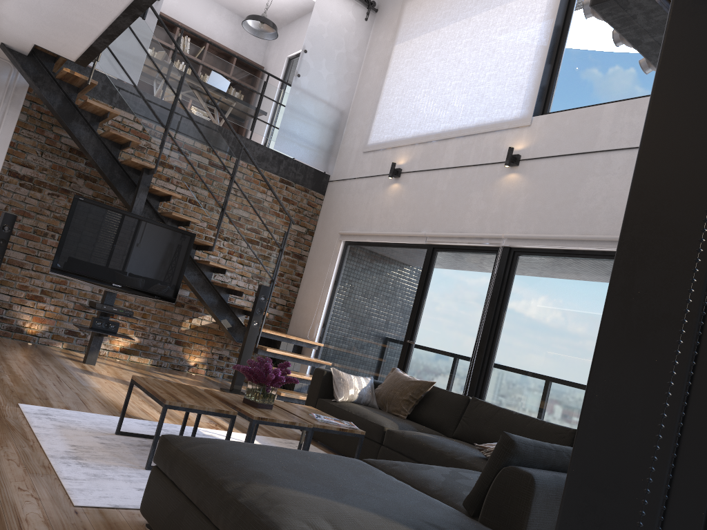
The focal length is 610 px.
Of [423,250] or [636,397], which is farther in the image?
[423,250]

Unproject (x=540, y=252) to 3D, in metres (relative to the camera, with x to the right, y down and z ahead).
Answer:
(1.61, -0.19, 5.27)

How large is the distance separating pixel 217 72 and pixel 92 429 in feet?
16.8

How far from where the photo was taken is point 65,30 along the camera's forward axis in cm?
487

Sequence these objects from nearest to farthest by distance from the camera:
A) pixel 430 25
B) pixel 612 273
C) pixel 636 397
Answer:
pixel 636 397
pixel 612 273
pixel 430 25

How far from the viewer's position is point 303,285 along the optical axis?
8.10 m

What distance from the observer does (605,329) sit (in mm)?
632

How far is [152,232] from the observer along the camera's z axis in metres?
6.03

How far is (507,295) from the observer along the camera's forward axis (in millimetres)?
5445

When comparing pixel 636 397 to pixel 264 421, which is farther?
pixel 264 421

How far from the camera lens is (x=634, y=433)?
1.90ft

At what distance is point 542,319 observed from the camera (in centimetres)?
510

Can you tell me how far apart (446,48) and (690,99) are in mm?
6859

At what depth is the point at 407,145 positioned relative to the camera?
7.11 m

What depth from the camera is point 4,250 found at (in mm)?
5803

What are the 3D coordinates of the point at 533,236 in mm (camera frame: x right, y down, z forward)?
(1541, -326, 5246)

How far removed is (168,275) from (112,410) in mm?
2188

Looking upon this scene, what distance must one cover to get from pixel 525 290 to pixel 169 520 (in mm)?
3913

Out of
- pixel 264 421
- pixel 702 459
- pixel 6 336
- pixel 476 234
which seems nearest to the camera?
pixel 702 459

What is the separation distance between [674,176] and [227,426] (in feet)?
14.5

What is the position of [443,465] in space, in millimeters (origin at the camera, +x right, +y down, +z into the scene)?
(560, 1187, 3803)

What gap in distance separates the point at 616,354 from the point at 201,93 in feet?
24.1

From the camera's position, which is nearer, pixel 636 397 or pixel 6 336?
pixel 636 397
